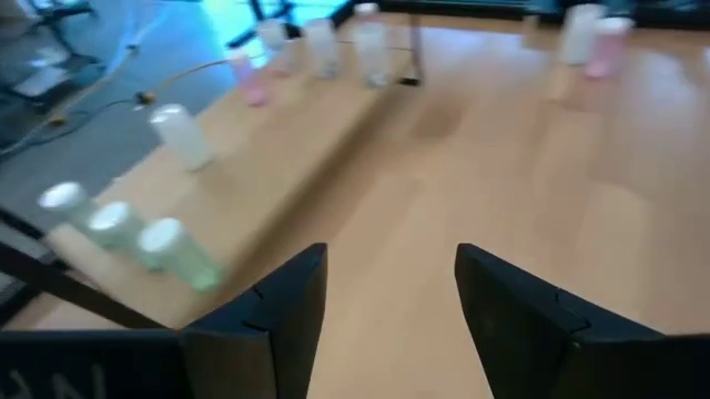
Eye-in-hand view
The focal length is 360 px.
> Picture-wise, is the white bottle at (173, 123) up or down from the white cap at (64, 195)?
Up.
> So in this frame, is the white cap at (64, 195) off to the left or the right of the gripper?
Left.
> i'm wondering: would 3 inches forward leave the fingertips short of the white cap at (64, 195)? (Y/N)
Y.
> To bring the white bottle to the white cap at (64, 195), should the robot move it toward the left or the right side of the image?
Left.
